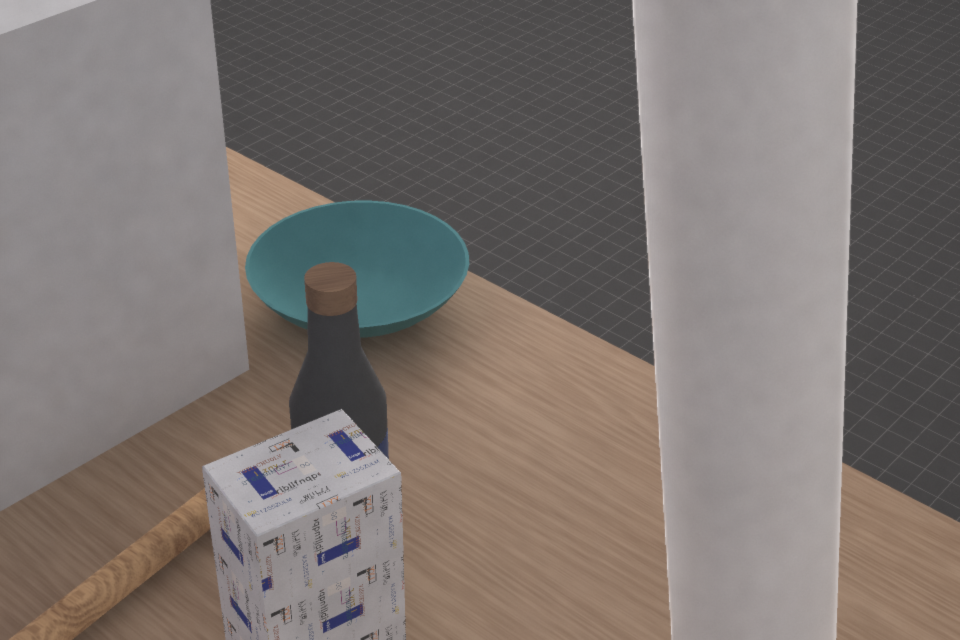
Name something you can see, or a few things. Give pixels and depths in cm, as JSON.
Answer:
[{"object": "bowl", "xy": [380, 252], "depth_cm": 126.9}]

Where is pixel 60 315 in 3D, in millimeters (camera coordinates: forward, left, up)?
(992, 281, 3)

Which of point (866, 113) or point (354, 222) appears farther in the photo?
point (866, 113)

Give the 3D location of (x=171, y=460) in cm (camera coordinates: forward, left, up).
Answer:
(107.1, 22.3, -10.2)

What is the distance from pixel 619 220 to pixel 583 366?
1.41m

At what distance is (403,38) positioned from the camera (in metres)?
3.10

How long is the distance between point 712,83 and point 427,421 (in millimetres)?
727

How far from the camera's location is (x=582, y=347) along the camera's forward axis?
1183mm

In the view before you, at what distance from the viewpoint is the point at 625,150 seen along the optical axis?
8.996 feet

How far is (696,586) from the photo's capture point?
1.724 feet

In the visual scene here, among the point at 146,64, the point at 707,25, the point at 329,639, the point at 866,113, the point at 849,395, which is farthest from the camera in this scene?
the point at 866,113

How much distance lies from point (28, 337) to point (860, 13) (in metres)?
2.60

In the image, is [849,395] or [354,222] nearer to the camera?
[354,222]

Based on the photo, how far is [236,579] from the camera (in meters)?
0.83

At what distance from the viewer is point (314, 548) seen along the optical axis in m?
0.80

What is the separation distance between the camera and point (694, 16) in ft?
1.29

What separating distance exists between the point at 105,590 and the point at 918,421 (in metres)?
1.48

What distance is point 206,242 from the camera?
3.486 ft
